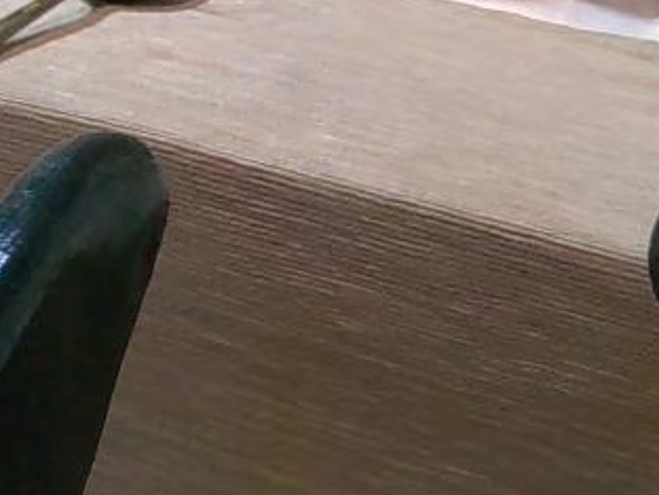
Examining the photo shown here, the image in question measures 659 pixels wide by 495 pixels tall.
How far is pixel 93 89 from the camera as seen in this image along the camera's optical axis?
0.707 feet

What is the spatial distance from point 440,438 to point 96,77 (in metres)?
0.126

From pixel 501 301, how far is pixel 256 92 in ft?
0.293

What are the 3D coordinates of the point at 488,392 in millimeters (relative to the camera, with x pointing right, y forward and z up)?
(37, 203, -33)

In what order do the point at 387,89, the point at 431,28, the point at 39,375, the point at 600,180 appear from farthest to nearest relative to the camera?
the point at 431,28
the point at 387,89
the point at 600,180
the point at 39,375

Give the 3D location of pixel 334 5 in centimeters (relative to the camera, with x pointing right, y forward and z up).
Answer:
(0.2, 33.7, 9.7)

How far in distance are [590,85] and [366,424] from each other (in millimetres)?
150

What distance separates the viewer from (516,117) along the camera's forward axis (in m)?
0.250

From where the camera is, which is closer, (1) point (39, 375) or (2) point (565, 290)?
(1) point (39, 375)

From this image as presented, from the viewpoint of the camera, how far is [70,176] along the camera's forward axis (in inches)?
3.43

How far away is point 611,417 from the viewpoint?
0.648ft

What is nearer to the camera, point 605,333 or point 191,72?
point 605,333

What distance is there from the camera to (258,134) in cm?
20.6

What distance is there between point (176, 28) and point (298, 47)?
4.0 cm

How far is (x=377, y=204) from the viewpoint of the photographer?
189mm

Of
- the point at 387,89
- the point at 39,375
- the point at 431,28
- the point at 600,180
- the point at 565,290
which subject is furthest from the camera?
the point at 431,28

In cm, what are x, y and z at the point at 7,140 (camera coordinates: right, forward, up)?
(-7.5, 20.4, 2.5)

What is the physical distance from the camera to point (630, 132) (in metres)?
0.255

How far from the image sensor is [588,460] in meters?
0.205

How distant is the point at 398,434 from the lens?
21.7 centimetres

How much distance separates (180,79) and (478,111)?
8.6 centimetres

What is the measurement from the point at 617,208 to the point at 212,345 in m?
0.104

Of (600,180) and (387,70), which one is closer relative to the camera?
(600,180)
